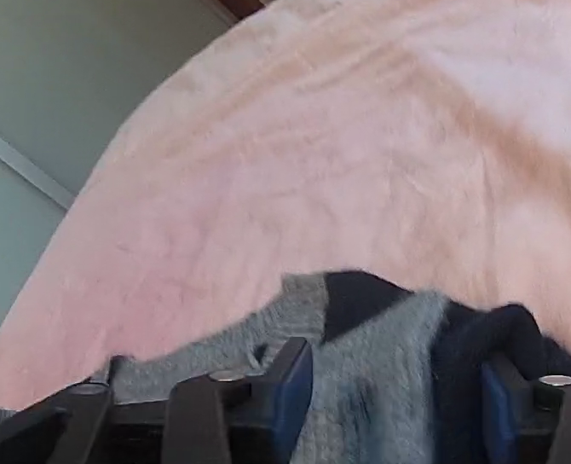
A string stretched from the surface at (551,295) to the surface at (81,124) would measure 118.8cm.
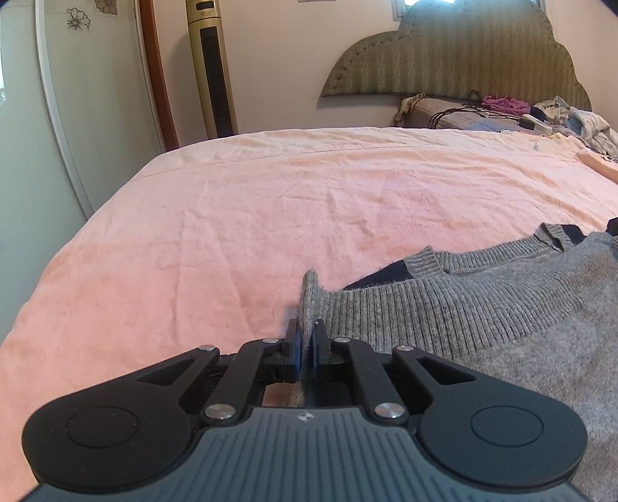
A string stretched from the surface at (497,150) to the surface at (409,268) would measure 43.0cm.
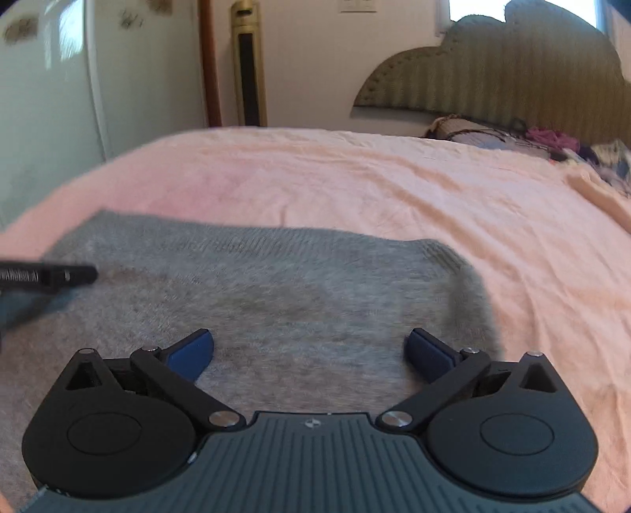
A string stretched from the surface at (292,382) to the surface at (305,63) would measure 145.1cm.
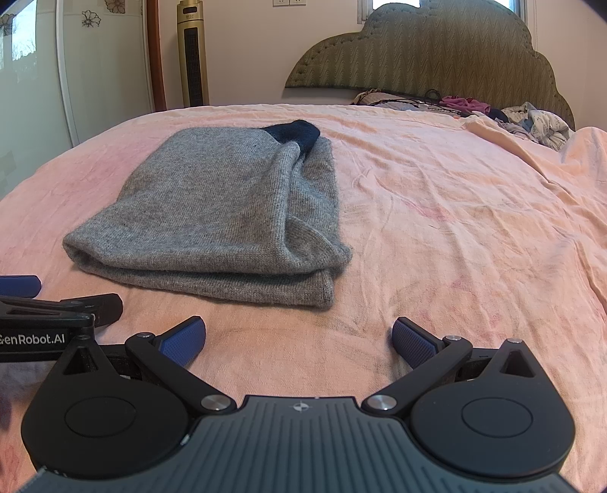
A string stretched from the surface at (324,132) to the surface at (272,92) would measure 114.8cm.
